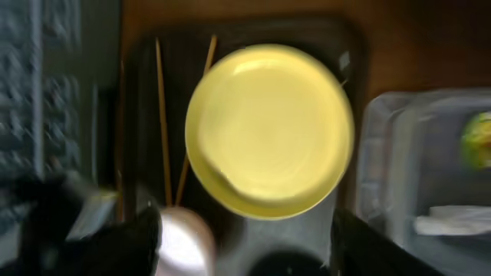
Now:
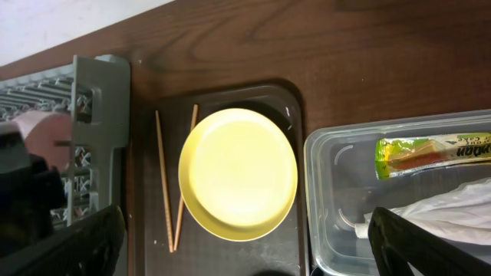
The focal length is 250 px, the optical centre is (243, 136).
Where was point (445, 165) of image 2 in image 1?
out of view
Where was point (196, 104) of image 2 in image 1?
[214, 35]
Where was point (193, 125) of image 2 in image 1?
[209, 64]
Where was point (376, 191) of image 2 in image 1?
[447, 179]
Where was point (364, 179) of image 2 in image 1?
[438, 162]
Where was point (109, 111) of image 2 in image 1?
[91, 33]
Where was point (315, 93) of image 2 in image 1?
[391, 37]
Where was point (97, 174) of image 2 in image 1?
[76, 119]
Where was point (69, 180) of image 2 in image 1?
[37, 120]
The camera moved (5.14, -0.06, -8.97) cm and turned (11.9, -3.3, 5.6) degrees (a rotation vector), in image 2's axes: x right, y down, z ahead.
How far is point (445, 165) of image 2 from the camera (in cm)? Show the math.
Match in image 1: out of view, so can't triangulate
Depth by eye ≈ 25.4 cm
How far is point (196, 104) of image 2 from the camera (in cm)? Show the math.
Match in image 1: (214, 35)
Lens distortion: small
Corrected for the turn = (214, 35) rotated by (-11.9, 3.3, -5.6) degrees = (223, 94)
Shift in x = 223 - 196 = 27 px
Pixels from centre = 223 - 243 = -20 px
Depth = (focal length × move right - pixels from centre × move ahead) / shift = (250 × 5.14 - (-20) × (-8.97)) / 27 = (1285 - 179.4) / 27 = 1105.6 / 27 = 40.9 cm
